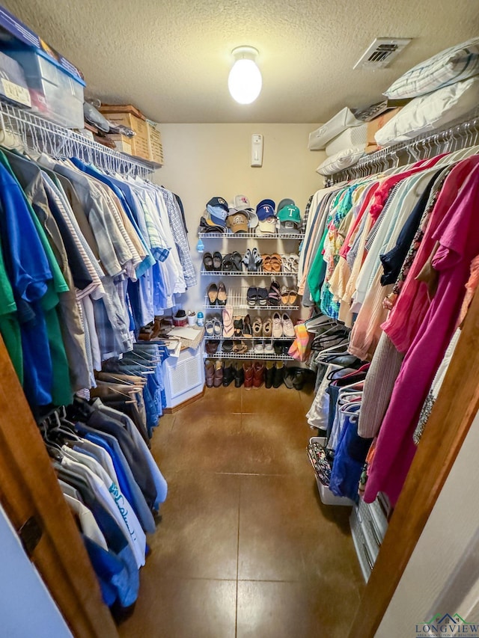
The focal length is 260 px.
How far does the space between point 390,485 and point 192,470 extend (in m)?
1.23

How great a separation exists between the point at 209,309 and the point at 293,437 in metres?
1.39

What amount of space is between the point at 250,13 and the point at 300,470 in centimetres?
229

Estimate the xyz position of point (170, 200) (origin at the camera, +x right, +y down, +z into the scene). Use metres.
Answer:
(-0.49, -0.85, 1.87)

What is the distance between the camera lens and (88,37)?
112cm

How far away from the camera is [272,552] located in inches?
51.2

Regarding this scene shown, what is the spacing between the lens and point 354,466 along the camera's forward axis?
114 cm

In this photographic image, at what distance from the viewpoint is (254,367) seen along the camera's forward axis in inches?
100

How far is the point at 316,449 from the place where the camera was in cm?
155

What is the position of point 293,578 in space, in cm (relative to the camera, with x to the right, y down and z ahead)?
(25, 120, 121)

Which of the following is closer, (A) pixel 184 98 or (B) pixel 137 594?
(B) pixel 137 594

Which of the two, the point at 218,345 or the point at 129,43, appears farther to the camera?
the point at 218,345

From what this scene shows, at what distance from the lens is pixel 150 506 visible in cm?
134

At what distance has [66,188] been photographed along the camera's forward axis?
3.28 ft

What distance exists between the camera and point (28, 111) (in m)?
1.02

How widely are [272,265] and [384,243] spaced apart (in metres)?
1.38

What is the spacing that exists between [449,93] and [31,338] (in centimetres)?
164

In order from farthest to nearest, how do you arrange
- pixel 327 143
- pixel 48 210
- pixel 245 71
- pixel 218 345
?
1. pixel 218 345
2. pixel 327 143
3. pixel 245 71
4. pixel 48 210

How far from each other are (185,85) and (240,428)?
7.57 ft

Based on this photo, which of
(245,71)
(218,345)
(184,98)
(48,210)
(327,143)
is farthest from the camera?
(218,345)

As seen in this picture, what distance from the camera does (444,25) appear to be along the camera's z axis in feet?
3.32

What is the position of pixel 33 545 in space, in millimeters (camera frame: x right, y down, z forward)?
(-421, 463, 534)
